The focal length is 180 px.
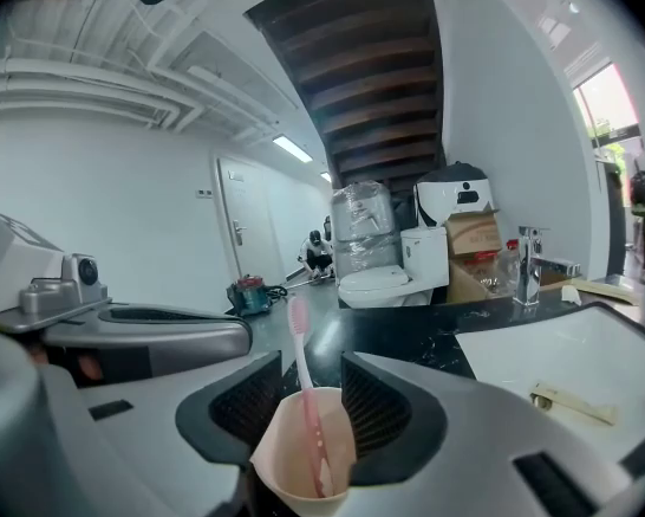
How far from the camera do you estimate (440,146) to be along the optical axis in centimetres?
166.9

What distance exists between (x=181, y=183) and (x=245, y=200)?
0.965 meters

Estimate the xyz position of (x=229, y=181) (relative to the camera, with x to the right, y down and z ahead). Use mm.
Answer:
(-1245, -1066, 2171)

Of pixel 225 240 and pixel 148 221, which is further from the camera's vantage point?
pixel 225 240

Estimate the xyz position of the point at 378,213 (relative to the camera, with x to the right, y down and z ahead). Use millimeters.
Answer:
(435, -350, 1352)

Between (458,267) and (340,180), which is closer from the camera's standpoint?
(458,267)

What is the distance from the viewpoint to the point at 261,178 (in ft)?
9.199

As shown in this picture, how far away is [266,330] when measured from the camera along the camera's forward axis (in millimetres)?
1633

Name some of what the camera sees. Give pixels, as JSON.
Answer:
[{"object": "beige cup", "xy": [285, 479]}, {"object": "pink toothbrush", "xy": [305, 368]}]

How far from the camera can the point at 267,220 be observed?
287.5 cm

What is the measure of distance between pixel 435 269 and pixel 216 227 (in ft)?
7.341

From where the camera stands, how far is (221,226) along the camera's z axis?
2.031 m

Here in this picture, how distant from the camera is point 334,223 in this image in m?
1.508

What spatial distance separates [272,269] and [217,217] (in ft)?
4.029

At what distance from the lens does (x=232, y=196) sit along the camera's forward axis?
2.212 meters

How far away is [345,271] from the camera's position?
1529 millimetres

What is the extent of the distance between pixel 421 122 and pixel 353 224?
1397 millimetres

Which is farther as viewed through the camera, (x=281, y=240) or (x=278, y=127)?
(x=281, y=240)
